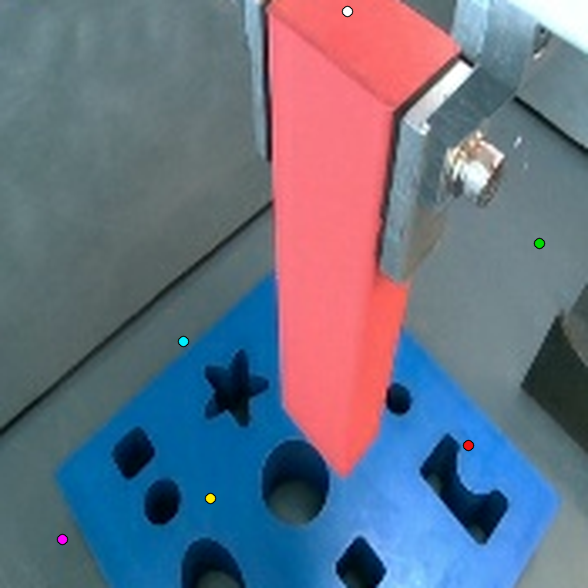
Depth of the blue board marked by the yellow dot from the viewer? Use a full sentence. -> Seen from the camera, the blue board marked by the yellow dot lies at a depth of 33.2 centimeters.
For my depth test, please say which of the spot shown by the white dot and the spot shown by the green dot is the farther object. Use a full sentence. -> Seen from the camera, of the spot shown by the white dot and the spot shown by the green dot the further one is the spot shown by the green dot.
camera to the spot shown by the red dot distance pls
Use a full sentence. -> Relative to the camera, the spot shown by the red dot sits at a depth of 34.8 centimeters.
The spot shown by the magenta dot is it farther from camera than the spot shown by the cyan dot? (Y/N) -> N
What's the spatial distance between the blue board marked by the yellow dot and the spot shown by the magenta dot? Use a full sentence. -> The real-world distance between the blue board marked by the yellow dot and the spot shown by the magenta dot is approximately 12.0 centimeters.
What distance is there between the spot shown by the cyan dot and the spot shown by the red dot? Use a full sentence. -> Between the spot shown by the cyan dot and the spot shown by the red dot, the distance is 23.6 centimeters.
